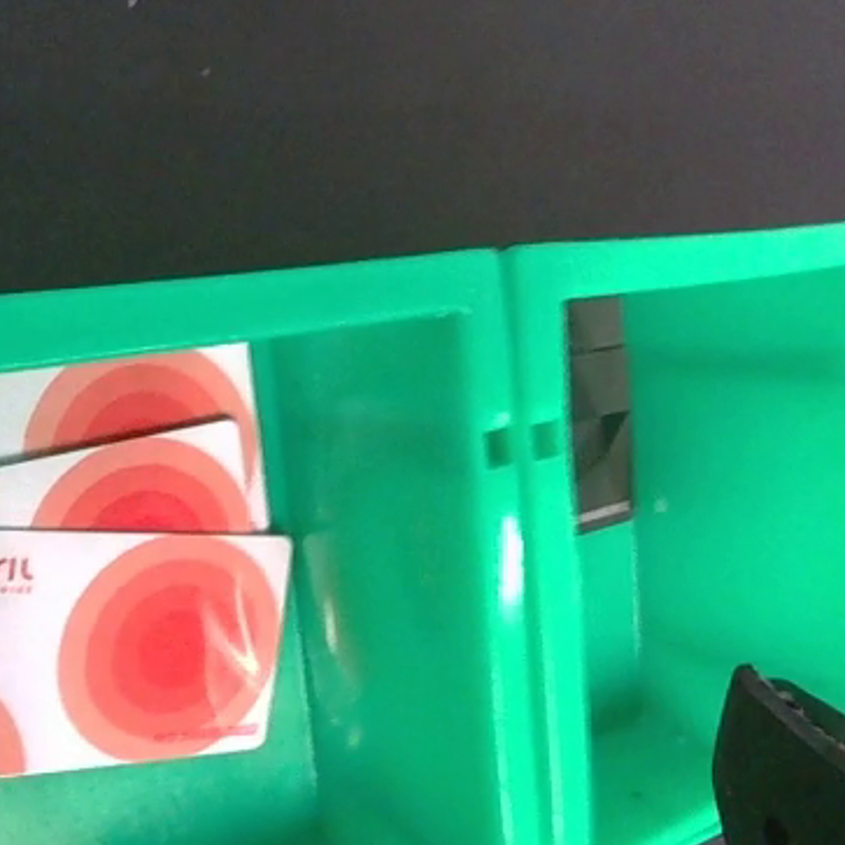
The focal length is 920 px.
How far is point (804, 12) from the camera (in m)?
0.323
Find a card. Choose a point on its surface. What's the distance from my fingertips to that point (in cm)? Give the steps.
Where the fingertips would meet: at (347, 723), depth: about 9.6 cm
Card: at (103, 645), depth: about 20.2 cm
Forward = object depth - fingertip depth = 20.2 - 9.6 = 10.6 cm
Right of the fingertips: about -5.3 cm
Down from the fingertips: about 2.0 cm
Total distance = sqrt(forward^2 + right^2 + down^2) = sqrt(10.6^2 + (-5.3)^2 + 2.0^2) = 12.0 cm
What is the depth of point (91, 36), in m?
0.199
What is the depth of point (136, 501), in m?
0.204
